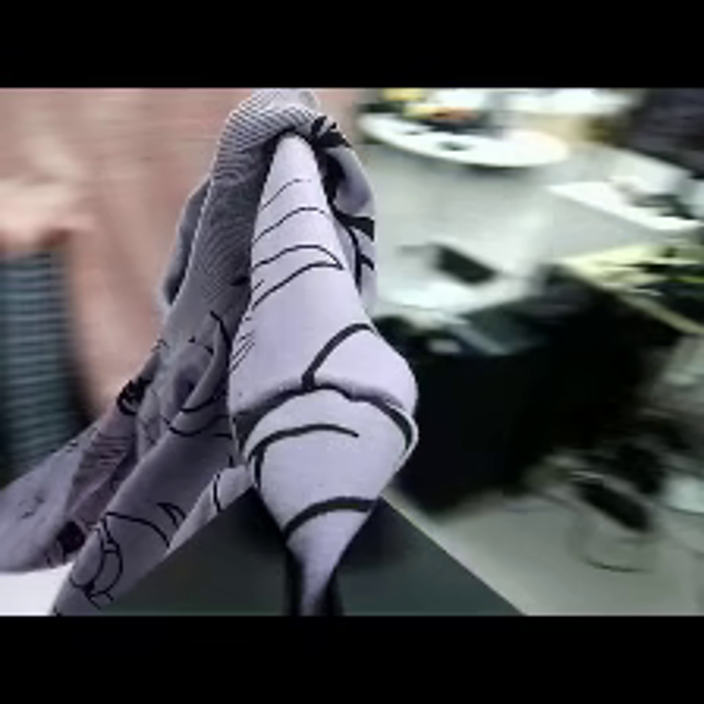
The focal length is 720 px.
Operator: how far away is the spot at (567, 168) from the camera in this shot
I need it in meters.
Robot: 4.20 m
Operator: In the actual world, the spot at (532, 432) is how far from the spot at (693, 454) in meters?
Robot: 0.48 m
Operator: What is the distance between the camera and the spot at (532, 432) in meters?
Robot: 2.35 m
Operator: I'd like the distance from the camera to the spot at (529, 165). I need it in meters.
Robot: 4.12 m
